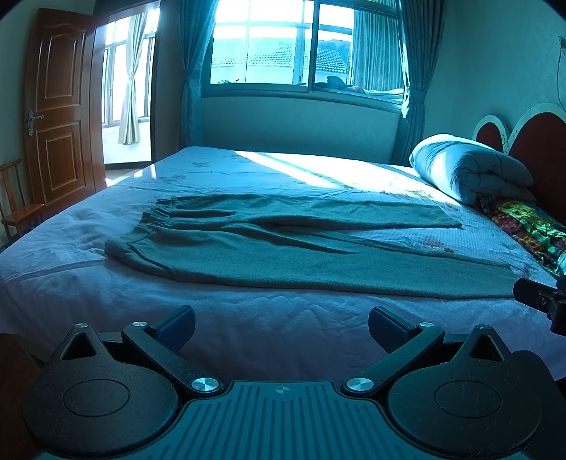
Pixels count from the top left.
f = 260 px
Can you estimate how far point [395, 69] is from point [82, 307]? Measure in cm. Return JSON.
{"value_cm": 256.4}
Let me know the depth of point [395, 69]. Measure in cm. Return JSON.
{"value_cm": 179.9}
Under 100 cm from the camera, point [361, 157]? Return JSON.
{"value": false}
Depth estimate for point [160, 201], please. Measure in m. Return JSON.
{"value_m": 0.641}
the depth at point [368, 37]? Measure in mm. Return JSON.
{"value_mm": 1675}
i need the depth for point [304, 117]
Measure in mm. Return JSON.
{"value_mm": 1812}
